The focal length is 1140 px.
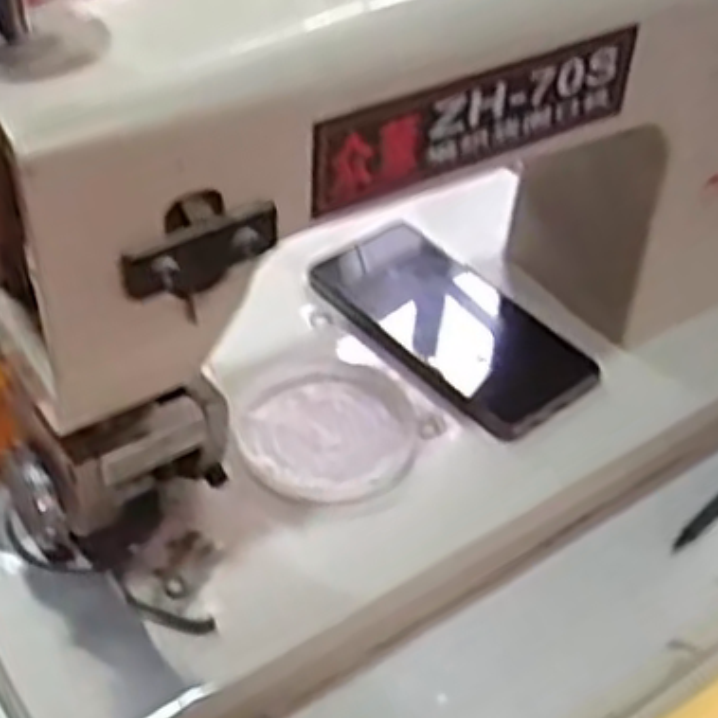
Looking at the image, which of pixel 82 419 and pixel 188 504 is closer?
pixel 82 419

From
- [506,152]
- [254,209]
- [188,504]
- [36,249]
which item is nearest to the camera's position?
[36,249]

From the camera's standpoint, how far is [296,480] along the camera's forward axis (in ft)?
1.861

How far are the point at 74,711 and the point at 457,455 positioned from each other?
21.9 cm

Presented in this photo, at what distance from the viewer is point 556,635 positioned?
0.565m

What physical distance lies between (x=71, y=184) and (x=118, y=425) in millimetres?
148

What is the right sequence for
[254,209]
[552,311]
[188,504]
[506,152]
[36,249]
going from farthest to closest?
[552,311] → [188,504] → [506,152] → [254,209] → [36,249]

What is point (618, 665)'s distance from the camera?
1.835 feet

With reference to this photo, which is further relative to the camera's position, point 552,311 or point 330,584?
point 552,311

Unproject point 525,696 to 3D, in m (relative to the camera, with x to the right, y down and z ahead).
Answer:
(0.080, 0.161, 0.545)

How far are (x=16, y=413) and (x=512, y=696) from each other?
268mm

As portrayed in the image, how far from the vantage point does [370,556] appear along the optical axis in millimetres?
535

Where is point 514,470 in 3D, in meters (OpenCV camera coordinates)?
(0.080, 0.057, 0.582)

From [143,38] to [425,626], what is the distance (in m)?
0.303

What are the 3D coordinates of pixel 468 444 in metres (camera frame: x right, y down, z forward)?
(0.057, 0.044, 0.585)

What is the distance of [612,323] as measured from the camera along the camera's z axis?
0.650m

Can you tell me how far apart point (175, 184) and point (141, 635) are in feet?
0.688

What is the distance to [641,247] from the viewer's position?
0.608m

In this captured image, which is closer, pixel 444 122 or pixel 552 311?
pixel 444 122

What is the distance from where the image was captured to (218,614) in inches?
19.95

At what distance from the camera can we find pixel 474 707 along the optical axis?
1.759 feet

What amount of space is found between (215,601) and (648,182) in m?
0.298

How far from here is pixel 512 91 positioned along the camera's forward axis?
46.3cm
